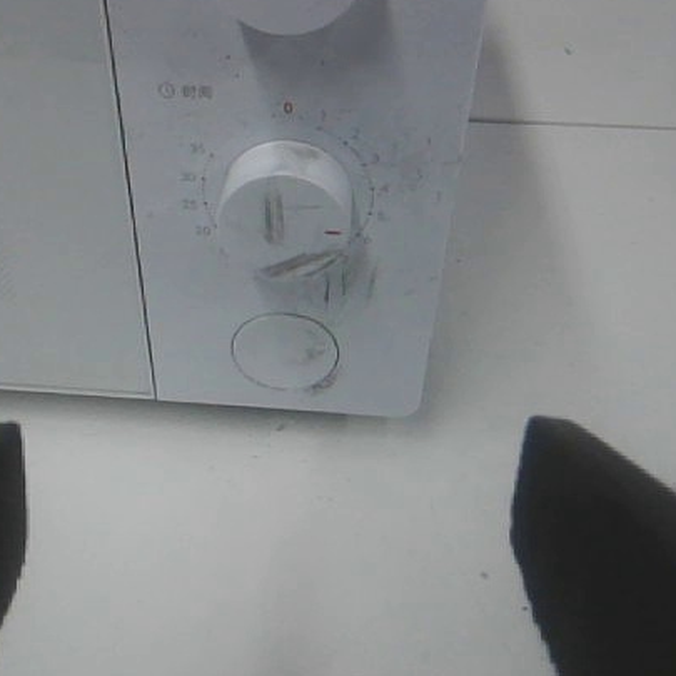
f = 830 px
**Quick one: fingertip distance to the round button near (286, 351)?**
15.6 centimeters

